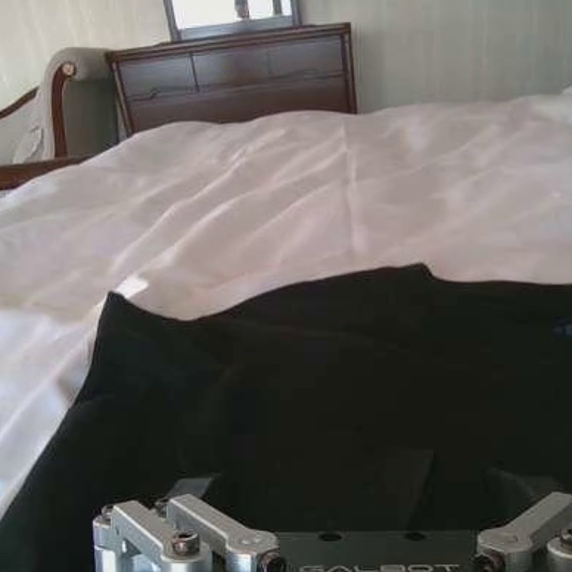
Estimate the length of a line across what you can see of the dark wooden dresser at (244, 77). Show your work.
Real size ~ 108.6 cm
Edge pixels: (118, 89), (353, 67)
Size in the image = sqrt((353 - 118)**2 + (89 - 67)**2) = 236 px
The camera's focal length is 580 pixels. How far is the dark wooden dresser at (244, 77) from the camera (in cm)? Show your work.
Distance from the camera = focal length * real size / size in the image = 580 * 108.6 / 236 = 266.9 cm
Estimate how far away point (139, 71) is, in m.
2.64
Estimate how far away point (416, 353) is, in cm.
27.2
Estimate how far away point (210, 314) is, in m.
0.32
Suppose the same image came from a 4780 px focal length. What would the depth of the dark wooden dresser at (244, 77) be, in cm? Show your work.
Distance from the camera = focal length * real size / size in the image = 4780 * 108.6 / 236 = 2199.6 cm
